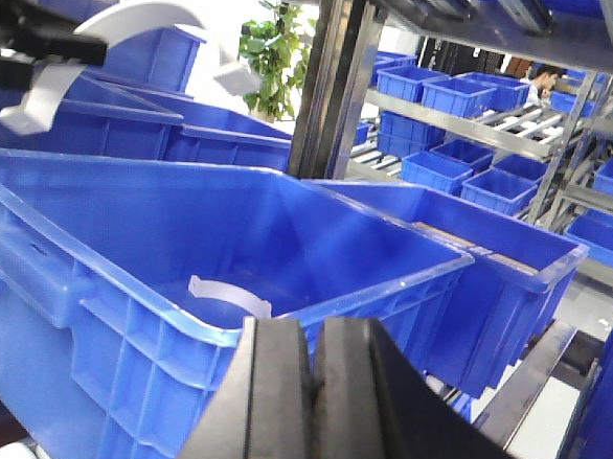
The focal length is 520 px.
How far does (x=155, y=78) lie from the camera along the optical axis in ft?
3.95

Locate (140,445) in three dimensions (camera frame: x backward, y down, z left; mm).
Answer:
(-291, 120, 92)

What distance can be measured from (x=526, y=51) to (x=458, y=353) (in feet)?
1.69

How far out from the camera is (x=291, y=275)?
2.349 feet

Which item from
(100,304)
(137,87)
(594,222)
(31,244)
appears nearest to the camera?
(100,304)

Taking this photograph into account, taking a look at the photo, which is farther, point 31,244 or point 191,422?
point 31,244

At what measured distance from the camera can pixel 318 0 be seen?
0.98 meters

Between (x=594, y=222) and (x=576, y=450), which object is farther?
(x=594, y=222)

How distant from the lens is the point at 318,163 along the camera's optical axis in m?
0.94

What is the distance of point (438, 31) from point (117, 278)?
2.599 ft

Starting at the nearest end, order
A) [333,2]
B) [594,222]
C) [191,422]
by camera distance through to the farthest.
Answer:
[191,422] → [333,2] → [594,222]

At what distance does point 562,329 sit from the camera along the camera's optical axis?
2.950ft

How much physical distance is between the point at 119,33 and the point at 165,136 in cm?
44.7

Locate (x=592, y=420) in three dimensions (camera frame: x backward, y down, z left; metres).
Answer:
(-0.557, 0.205, -0.306)

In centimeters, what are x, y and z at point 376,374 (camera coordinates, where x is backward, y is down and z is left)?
(-9.5, 2.7, -1.3)

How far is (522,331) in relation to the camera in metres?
0.62

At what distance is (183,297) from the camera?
2.055 feet

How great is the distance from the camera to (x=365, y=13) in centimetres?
85.1

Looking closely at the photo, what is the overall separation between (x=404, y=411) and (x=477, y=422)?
518 millimetres

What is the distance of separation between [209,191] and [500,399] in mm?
423

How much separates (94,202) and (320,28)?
52.2cm

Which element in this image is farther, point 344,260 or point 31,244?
point 344,260

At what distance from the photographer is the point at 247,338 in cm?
10.7
